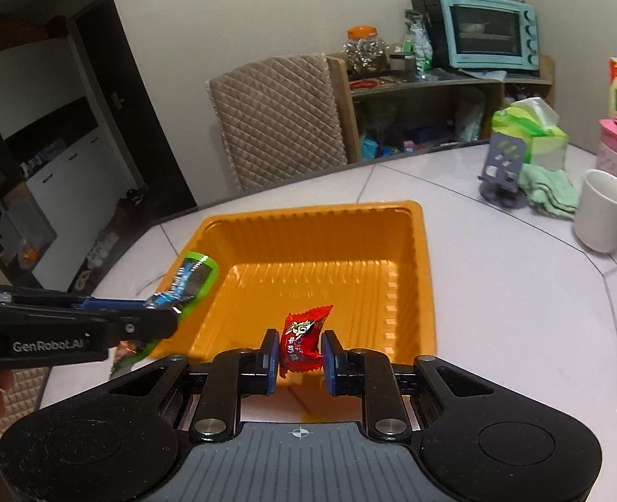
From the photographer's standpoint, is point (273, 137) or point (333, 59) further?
point (273, 137)

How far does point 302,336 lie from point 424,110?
1401mm

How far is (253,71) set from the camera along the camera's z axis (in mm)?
941

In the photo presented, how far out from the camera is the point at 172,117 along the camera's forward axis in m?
1.193

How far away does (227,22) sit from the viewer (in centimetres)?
95.9

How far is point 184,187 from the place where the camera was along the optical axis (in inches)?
104.44

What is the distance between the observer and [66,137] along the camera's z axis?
1.893 meters

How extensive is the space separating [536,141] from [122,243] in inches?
102.09

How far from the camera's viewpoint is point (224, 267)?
15.87 inches

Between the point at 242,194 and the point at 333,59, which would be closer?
the point at 242,194

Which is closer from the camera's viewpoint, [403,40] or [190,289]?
[190,289]

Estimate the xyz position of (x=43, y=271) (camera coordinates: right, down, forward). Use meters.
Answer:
(-1.800, 0.115, 1.515)

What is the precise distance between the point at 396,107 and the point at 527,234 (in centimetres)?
109.8

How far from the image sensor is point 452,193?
439 mm

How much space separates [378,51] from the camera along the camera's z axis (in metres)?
0.933

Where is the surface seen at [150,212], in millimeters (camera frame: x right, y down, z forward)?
(-1390, -354, 2456)

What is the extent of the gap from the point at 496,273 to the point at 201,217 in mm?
492

